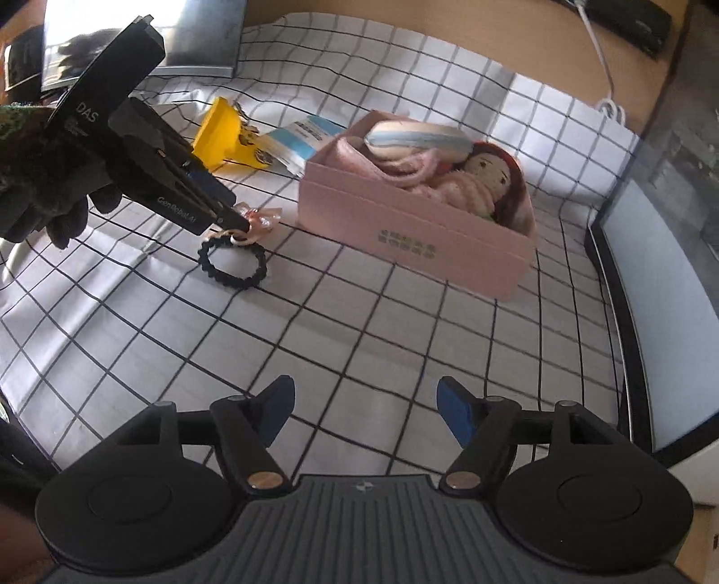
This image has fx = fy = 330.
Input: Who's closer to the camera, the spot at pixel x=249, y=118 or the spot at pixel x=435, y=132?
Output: The spot at pixel x=435, y=132
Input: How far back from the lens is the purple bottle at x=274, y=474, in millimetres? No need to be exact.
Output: I'd need a view that shows the purple bottle, and this one doesn't.
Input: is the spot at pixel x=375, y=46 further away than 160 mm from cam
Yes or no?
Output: Yes
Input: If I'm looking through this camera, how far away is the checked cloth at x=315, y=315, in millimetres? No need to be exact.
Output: 241 mm
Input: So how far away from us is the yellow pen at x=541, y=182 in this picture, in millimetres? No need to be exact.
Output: This photo doesn't show any yellow pen.
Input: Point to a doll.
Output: x=490, y=175
